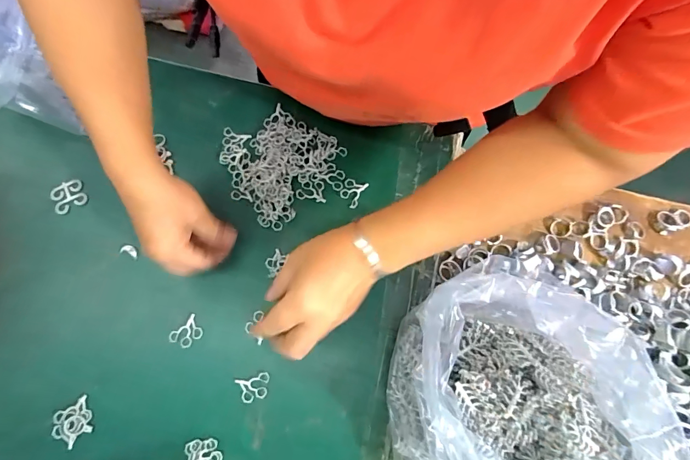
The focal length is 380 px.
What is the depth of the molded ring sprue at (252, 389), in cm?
40.2
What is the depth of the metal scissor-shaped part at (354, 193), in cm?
45.5
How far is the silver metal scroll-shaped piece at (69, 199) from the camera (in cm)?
44.2
